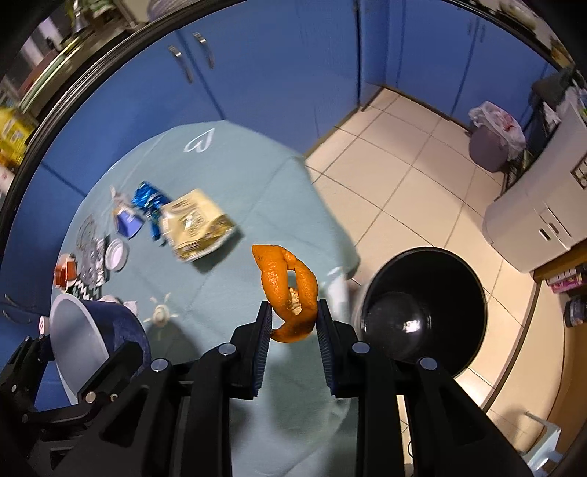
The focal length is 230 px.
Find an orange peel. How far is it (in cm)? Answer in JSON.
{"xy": [288, 289], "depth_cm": 11.1}
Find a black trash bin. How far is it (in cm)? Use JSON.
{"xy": [425, 312], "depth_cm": 45.7}
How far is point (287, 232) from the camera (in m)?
0.195
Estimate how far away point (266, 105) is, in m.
0.575
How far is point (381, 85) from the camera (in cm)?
100.5
